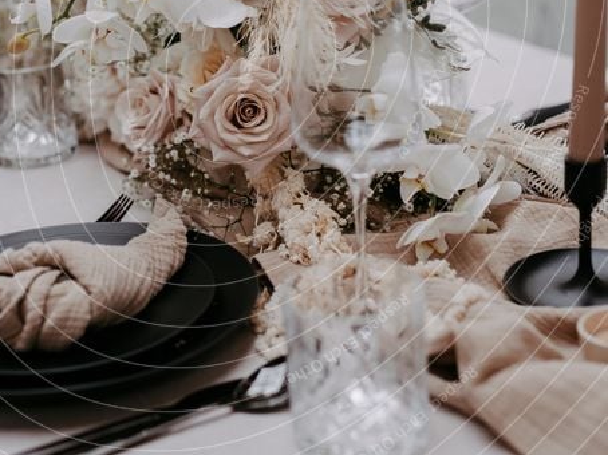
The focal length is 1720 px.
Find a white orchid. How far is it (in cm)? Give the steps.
Location: (462, 216)
Endpoints: (399, 245), (516, 182)
Size in pixels = sqrt((516 - 399)^2 + (245 - 182)^2) = 133 px
Actual size ≈ 8.9 cm
Distance from the camera = focal length * actual size / size in pixels = 1720 * 8.9 / 133 = 115.1 cm
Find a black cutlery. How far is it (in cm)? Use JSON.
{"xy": [142, 424], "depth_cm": 100.8}
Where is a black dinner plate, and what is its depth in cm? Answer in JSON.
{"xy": [93, 341], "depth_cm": 106.3}
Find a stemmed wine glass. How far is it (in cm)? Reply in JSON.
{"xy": [360, 102], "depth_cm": 110.0}
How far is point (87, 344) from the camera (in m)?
1.059
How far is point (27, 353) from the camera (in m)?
1.049
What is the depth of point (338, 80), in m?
1.199
